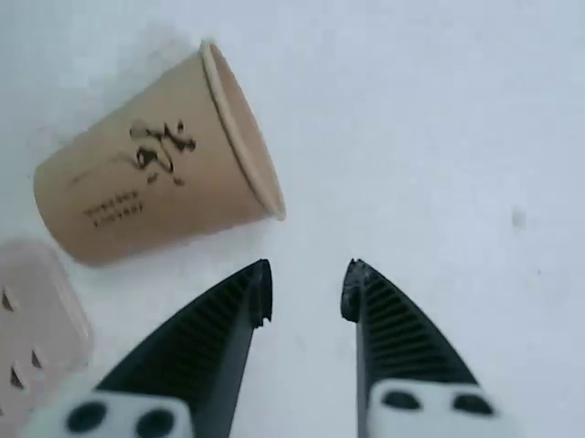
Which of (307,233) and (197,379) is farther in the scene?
(307,233)

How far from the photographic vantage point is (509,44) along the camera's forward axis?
8.39 inches

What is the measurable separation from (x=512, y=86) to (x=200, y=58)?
0.540 ft

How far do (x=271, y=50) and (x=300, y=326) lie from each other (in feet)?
0.496

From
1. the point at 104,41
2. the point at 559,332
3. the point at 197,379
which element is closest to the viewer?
the point at 197,379

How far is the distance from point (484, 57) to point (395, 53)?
0.046 m

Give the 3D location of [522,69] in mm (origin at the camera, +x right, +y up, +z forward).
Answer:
(122, 75, 216)

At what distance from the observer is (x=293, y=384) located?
9.67 inches

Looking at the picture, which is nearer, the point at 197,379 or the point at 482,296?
the point at 197,379

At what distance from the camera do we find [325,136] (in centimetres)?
21.9

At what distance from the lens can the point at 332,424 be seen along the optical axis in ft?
0.826

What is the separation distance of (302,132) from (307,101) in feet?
0.052

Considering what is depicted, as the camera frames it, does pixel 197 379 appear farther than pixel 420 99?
No

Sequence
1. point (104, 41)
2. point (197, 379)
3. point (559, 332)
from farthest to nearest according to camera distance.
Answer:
point (559, 332), point (104, 41), point (197, 379)

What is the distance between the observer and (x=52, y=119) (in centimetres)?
21.1

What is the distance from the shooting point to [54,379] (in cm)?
23.3

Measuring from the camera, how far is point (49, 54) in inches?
8.07

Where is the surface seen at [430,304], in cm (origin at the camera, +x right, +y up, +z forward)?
(8.2, -5.3, 24.0)

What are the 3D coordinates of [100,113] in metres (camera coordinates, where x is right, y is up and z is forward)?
(-0.095, 0.051, 0.212)

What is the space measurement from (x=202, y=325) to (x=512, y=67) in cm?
20.6

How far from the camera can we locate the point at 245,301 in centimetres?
11.6

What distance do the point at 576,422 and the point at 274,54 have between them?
0.288 meters

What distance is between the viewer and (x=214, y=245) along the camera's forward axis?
0.228 metres
